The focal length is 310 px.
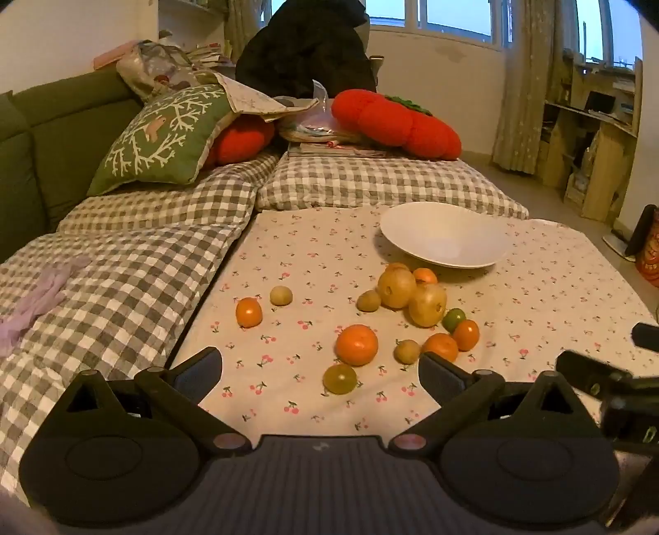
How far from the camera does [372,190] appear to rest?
593 millimetres

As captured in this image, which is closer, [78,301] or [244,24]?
[78,301]

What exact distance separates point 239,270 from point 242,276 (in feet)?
0.048

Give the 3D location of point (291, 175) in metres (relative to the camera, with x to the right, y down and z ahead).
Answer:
(-0.058, -0.217, 0.598)

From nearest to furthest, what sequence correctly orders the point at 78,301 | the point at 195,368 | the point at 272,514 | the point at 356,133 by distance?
the point at 272,514 < the point at 195,368 < the point at 78,301 < the point at 356,133

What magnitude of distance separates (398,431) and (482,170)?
2.392 metres

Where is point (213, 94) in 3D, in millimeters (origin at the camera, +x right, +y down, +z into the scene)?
(-244, -426, 575)

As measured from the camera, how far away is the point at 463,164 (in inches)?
27.90

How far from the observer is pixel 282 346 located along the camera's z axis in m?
0.334

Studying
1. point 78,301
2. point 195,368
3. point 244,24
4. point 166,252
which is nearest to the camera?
point 195,368

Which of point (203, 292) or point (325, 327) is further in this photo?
point (203, 292)

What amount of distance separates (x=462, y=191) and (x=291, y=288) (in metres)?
0.438

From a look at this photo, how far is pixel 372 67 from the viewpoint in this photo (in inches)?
42.16

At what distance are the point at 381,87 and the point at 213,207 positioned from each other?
213.8 centimetres

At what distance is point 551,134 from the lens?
1661mm

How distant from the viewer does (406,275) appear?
1.193ft

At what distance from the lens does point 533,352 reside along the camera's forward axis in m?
0.305

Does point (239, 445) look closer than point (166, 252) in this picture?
Yes

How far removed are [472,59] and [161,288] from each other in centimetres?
263.7

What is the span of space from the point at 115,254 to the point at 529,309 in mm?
604

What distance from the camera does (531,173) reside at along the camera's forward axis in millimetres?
1963

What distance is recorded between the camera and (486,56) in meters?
1.674

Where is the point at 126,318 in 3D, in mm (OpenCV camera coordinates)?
(-215, 41, 291)
